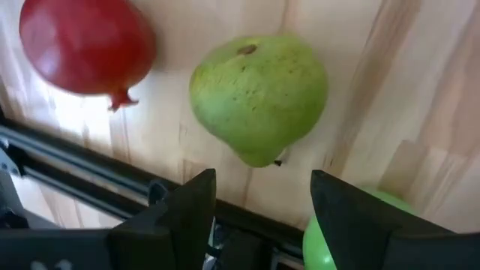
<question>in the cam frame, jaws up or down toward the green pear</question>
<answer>up</answer>
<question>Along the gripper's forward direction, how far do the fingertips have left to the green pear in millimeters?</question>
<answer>11</answer>
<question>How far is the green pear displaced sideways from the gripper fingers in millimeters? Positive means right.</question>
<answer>-3</answer>
